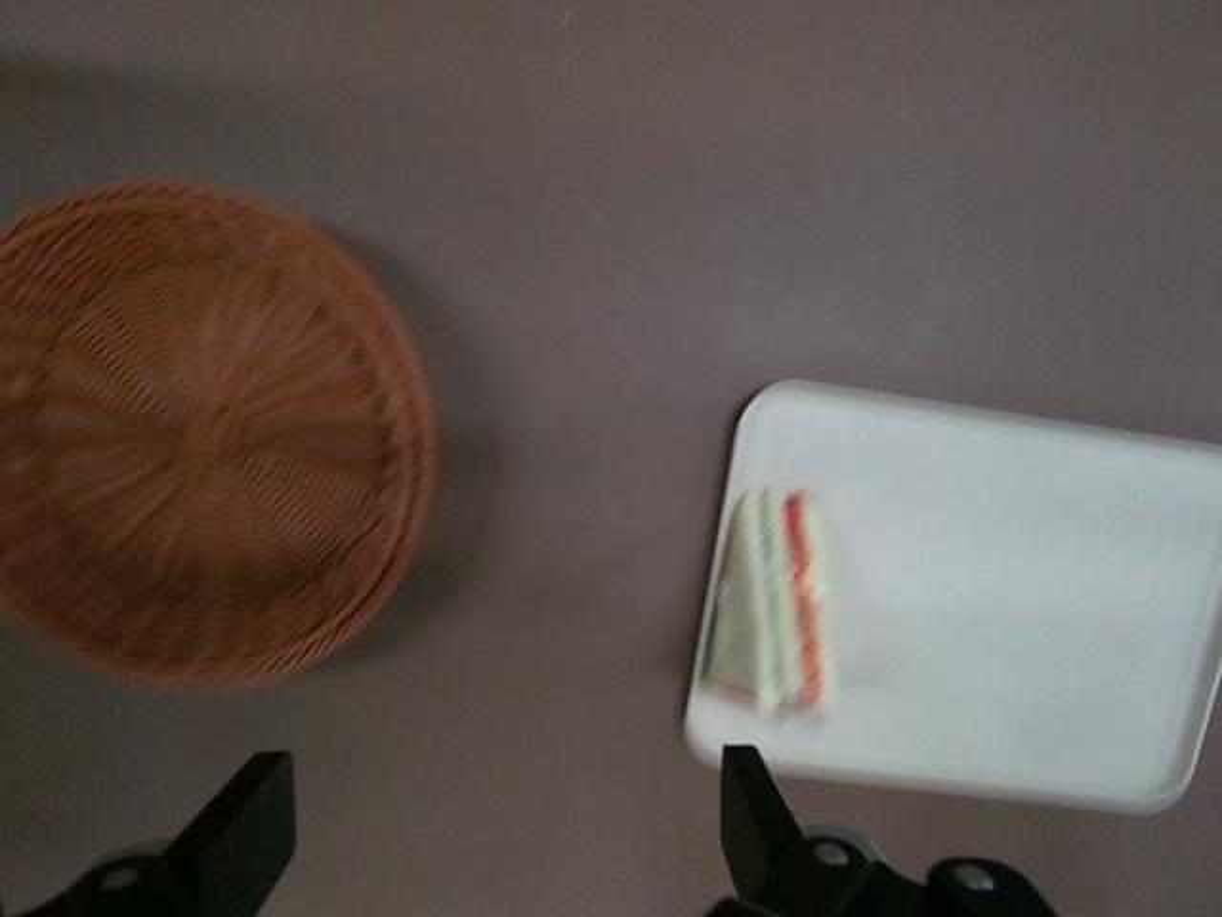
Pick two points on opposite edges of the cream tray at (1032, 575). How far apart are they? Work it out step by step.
True span ~ 27.1 cm
Edges: (938, 789), (997, 413)
Span in pixels = sqrt((997 - 938)**2 + (789 - 413)**2) = 381 px
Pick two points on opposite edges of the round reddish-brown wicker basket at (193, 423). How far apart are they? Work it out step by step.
True span ~ 28.7 cm
Edges: (218, 191), (218, 682)
Span in pixels = 682 - 191 = 491 px
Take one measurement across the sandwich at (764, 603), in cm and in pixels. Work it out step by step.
True span ~ 7.1 cm
Edges: (715, 603), (821, 603)
Span in pixels = 821 - 715 = 106 px
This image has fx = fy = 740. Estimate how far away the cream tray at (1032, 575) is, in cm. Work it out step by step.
Depth = focal length * true span / span in pixels = 740 * 27.1 / 381 = 52.6 cm
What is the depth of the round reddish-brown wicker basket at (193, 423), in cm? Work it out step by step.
Depth = focal length * true span / span in pixels = 740 * 28.7 / 491 = 43.3 cm
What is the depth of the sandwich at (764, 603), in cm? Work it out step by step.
Depth = focal length * true span / span in pixels = 740 * 7.1 / 106 = 49.6 cm
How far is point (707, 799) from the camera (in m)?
0.525
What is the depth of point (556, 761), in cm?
51.5
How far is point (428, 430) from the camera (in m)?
0.438
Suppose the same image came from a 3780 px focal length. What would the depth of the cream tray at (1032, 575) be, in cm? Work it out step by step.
Depth = focal length * true span / span in pixels = 3780 * 27.1 / 381 = 268.9 cm
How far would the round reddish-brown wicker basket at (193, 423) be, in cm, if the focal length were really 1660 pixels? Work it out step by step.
Depth = focal length * true span / span in pixels = 1660 * 28.7 / 491 = 97.0 cm
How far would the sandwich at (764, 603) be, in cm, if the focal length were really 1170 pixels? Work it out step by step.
Depth = focal length * true span / span in pixels = 1170 * 7.1 / 106 = 78.4 cm
